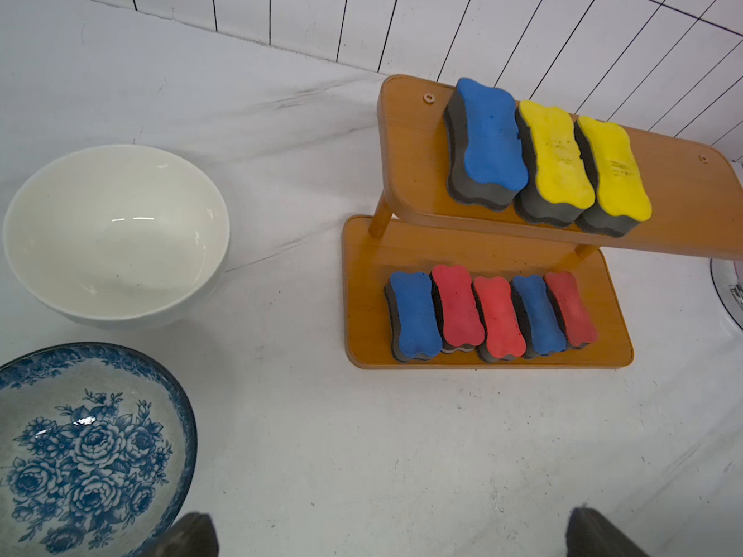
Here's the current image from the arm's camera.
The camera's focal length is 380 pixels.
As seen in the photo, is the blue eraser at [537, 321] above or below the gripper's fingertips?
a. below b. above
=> b.
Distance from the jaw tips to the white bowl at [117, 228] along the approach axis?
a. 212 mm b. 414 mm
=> a.
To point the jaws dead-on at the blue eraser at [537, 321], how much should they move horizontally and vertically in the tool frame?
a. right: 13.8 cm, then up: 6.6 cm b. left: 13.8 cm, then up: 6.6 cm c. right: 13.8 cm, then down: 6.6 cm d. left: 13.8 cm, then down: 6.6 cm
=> c.
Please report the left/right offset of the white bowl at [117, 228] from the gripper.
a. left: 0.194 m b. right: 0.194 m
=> a.
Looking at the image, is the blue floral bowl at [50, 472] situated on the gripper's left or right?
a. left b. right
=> a.
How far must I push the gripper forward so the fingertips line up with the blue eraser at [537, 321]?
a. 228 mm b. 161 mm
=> a.
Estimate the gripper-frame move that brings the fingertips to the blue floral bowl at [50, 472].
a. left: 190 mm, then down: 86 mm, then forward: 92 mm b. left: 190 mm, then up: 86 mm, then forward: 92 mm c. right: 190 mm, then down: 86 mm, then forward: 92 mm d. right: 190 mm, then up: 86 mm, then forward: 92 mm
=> a.
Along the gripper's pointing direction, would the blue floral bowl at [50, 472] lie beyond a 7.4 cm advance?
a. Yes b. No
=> a.
